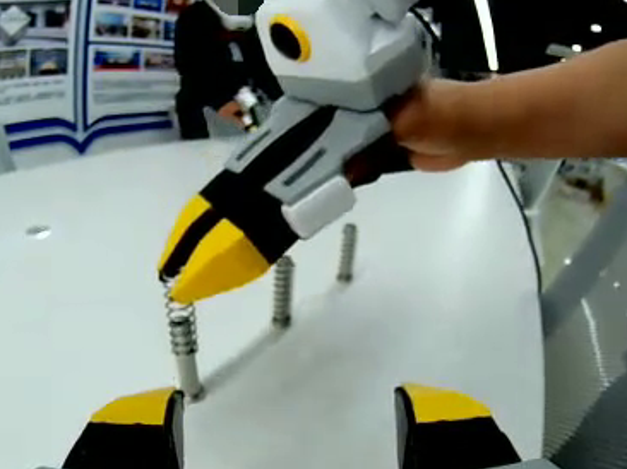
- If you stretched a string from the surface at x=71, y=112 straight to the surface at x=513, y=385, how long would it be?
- Roughly 2491 millimeters in a straight line.
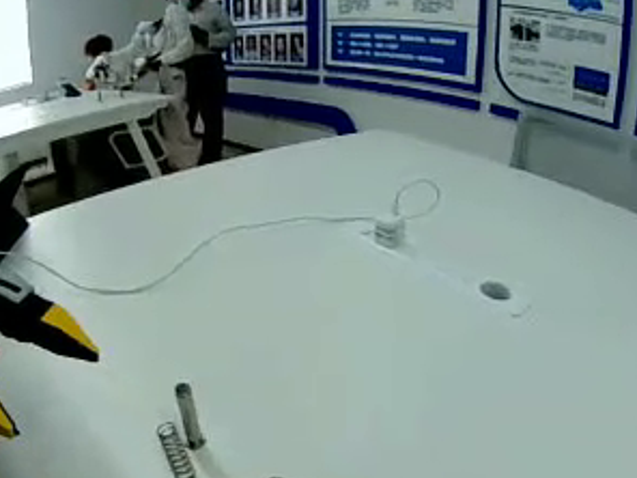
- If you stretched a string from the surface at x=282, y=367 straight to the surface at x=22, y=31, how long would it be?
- Roughly 4678 millimeters in a straight line.
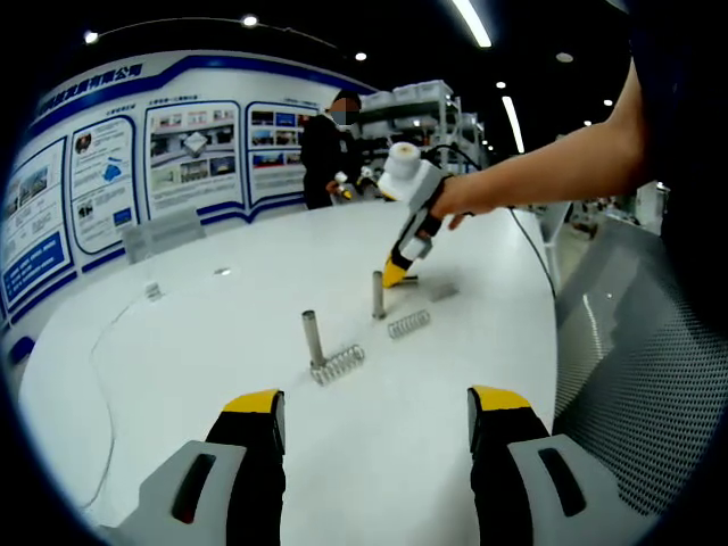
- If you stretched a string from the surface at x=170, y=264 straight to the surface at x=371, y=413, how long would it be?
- Roughly 742 millimeters in a straight line.
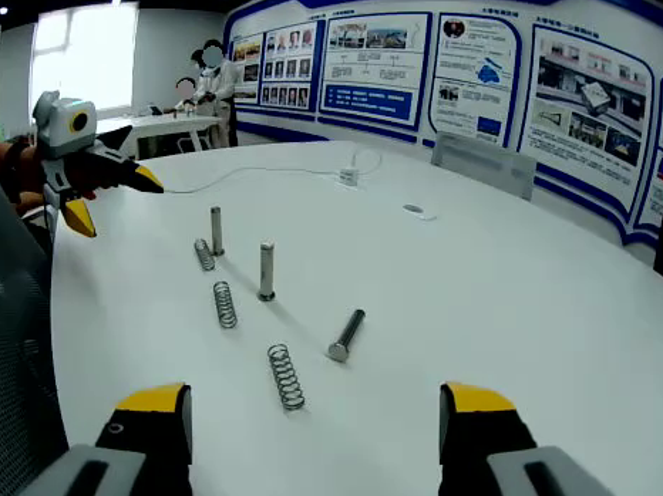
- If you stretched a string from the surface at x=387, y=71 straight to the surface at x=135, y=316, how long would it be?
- Roughly 2694 millimeters in a straight line.
